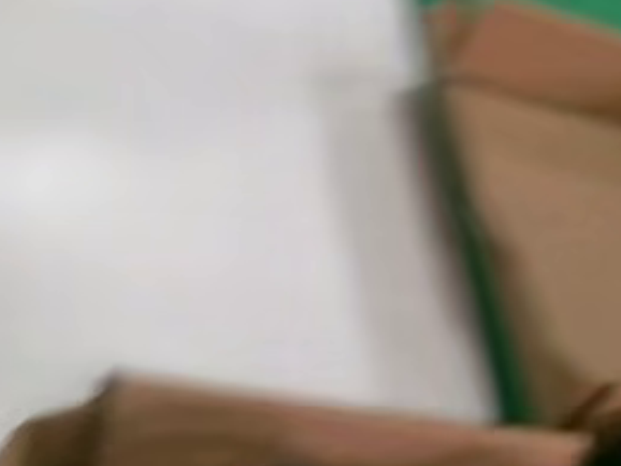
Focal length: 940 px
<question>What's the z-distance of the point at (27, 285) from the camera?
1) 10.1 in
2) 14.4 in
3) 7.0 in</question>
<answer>2</answer>
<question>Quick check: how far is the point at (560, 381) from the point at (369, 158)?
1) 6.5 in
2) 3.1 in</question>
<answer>1</answer>
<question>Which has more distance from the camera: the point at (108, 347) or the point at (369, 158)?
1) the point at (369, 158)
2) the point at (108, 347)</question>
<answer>1</answer>
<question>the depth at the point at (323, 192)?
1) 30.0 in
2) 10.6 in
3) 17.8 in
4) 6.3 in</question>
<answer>3</answer>
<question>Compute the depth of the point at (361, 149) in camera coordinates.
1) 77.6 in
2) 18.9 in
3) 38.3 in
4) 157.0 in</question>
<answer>2</answer>
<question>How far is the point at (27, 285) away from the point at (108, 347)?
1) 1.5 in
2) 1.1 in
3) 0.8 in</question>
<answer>1</answer>
